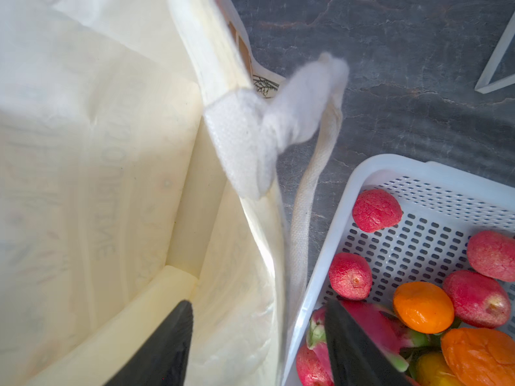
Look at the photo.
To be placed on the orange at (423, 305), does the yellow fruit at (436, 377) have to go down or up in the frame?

Up

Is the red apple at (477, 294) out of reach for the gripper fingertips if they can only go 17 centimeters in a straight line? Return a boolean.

True

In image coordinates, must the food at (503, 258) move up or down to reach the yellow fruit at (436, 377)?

Down

